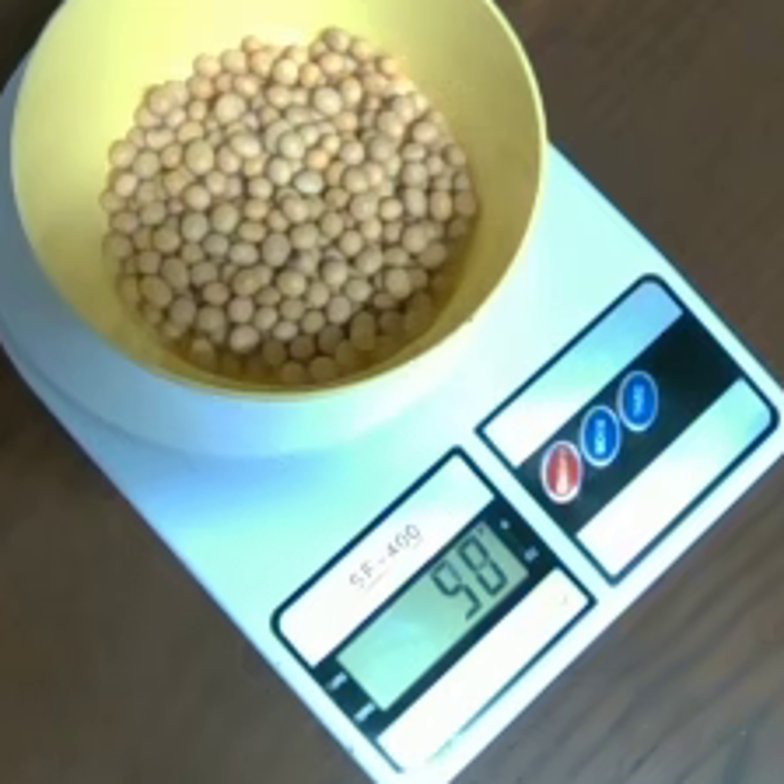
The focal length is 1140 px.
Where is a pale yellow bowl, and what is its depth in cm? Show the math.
Pixel: (155, 8)
Edges: (14, 191), (544, 144)
Span in pixels = √((544 − 14)² + (191 − 144)²) = 532 px
Actual span ≈ 11.9 cm
Depth = focal length × actual span ÷ span in pixels = 1140 × 11.9 ÷ 532 = 25.5 cm
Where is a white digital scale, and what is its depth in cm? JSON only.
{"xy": [418, 554], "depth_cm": 29.6}
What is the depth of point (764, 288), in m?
0.337
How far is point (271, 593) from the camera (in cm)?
29.0
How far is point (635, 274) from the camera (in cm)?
31.4
